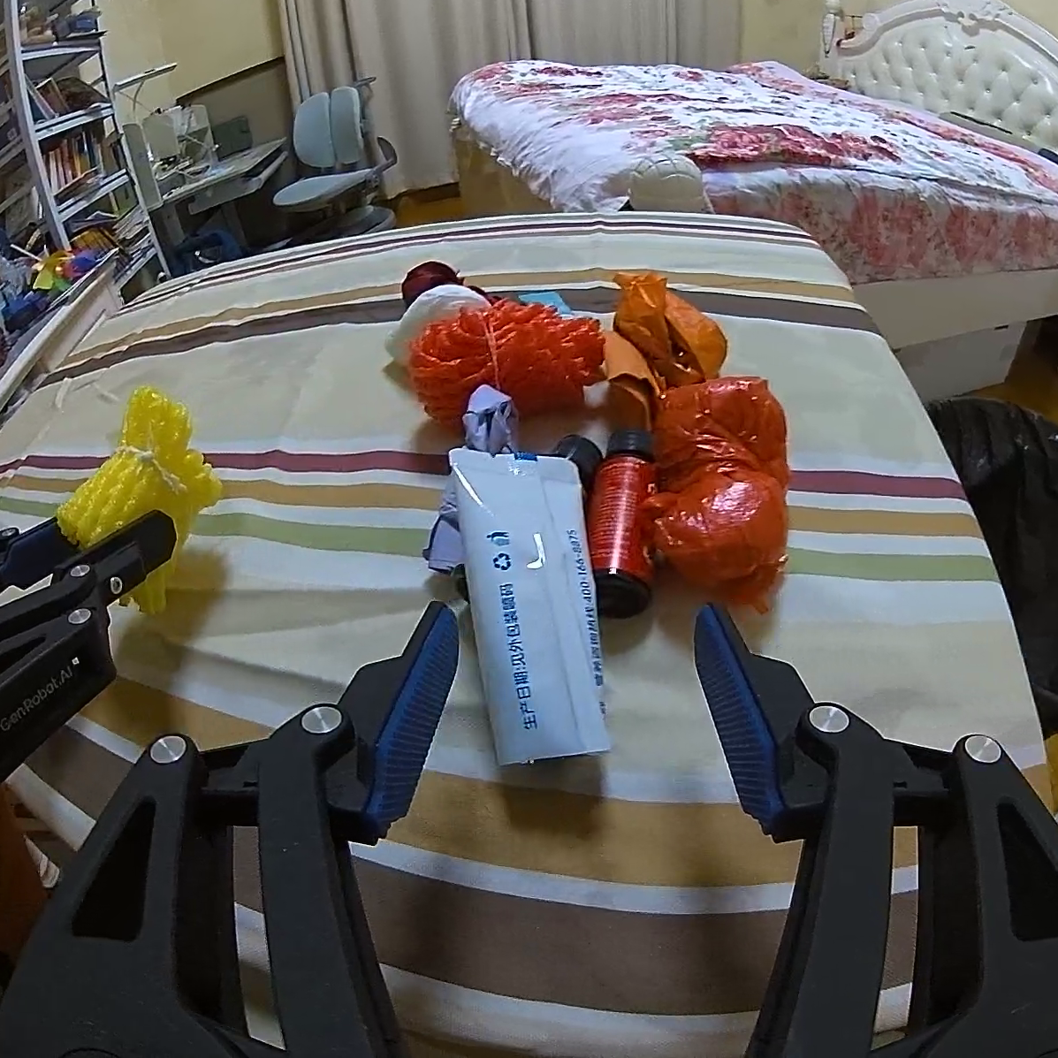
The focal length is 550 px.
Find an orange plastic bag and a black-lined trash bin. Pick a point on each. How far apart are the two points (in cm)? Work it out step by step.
Orange plastic bag: pixel (716, 513), depth ~ 15.2 cm
Black-lined trash bin: pixel (1035, 469), depth ~ 33.1 cm
Difference across the image ~ 33.6 cm
Depth difference = 33.1 - 15.2 = 17.9 cm
Total distance = sqrt(difference across the image**2 + depth difference**2) = sqrt(33.6**2 + 17.9**2) = 38.1 cm
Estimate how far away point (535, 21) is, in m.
2.046
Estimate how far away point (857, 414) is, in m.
0.234
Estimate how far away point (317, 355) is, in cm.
29.9
